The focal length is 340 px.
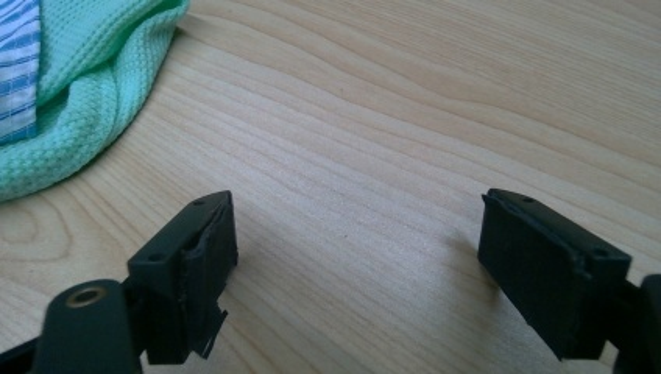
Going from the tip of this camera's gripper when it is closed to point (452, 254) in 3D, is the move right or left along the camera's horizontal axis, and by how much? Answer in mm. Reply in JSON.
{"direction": "right", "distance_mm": 30}

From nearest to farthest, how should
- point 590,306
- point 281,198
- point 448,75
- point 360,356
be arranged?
point 590,306
point 360,356
point 281,198
point 448,75

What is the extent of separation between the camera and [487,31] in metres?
0.159

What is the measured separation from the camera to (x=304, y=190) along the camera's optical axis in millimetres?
117

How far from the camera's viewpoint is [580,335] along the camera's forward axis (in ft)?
0.204

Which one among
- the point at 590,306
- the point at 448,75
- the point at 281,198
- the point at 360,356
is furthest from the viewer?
the point at 448,75

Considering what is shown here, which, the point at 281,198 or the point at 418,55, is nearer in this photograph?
the point at 281,198

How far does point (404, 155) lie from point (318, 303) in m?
0.061

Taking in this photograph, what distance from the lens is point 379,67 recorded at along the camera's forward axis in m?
0.147

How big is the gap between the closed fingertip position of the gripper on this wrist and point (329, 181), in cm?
1.4

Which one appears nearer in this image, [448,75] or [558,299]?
[558,299]

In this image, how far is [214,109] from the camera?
13.5 centimetres

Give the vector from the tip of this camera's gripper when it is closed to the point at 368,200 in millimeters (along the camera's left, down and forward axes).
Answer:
(-4, -2, 3)

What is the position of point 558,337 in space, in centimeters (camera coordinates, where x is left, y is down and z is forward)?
(-4.4, 2.9, 6.5)

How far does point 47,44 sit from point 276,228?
11.5 cm

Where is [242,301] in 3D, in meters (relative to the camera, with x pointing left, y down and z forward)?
(0.026, 0.034, 0.099)

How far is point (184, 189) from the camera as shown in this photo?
0.385ft

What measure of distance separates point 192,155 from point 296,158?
0.126ft

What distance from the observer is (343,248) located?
0.107 meters

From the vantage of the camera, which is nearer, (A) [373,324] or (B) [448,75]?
(A) [373,324]

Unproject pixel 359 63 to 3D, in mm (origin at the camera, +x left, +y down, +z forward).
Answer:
(-13, -54, 148)

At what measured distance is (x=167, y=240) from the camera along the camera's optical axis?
0.066 m

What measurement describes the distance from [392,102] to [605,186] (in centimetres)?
8.2

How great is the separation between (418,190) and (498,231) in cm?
3.8

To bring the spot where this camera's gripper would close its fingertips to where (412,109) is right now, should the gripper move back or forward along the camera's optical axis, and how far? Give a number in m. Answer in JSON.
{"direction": "forward", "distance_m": 0.023}

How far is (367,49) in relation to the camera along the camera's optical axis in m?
0.153

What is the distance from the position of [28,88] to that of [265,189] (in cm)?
9.3
